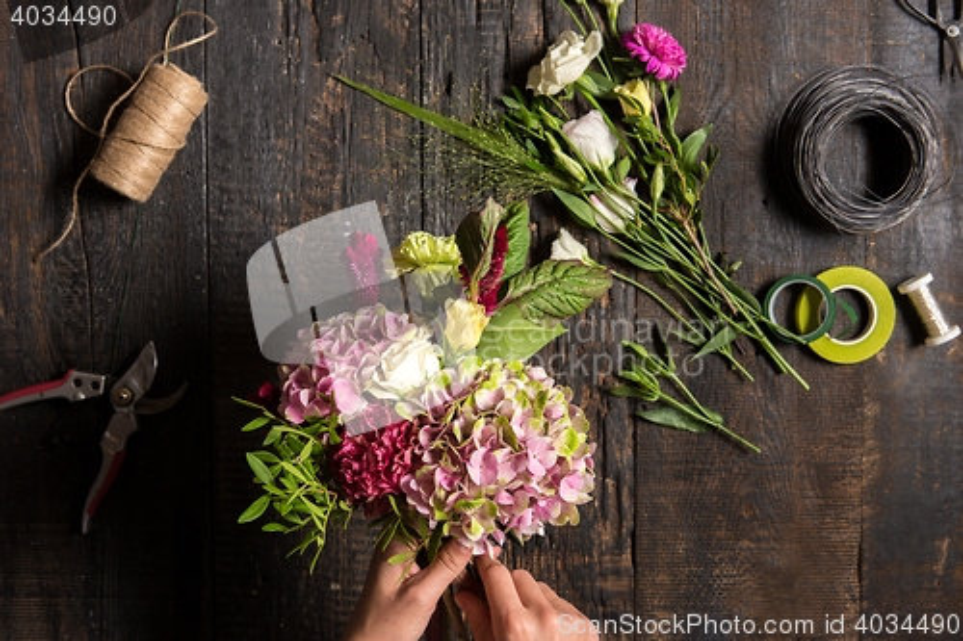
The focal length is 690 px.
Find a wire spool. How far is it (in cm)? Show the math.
Position in the image: (842, 112)
Opposite edges: (790, 104), (936, 191)
Span in pixels = sqrt((936 - 790)^2 + (191 - 104)^2) = 170 px
Actual span ≈ 15.2 cm
Depth = focal length * actual span / span in pixels = 690 * 15.2 / 170 = 61.7 cm
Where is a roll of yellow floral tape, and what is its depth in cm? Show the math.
Position in the image: (871, 328)
Opposite edges: (800, 332), (890, 295)
Span in pixels = sqrt((890 - 800)^2 + (332 - 295)^2) = 97 px
Actual span ≈ 9.1 cm
Depth = focal length * actual span / span in pixels = 690 * 9.1 / 97 = 64.7 cm
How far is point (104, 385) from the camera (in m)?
0.605
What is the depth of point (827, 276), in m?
0.640
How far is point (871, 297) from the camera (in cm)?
64.3
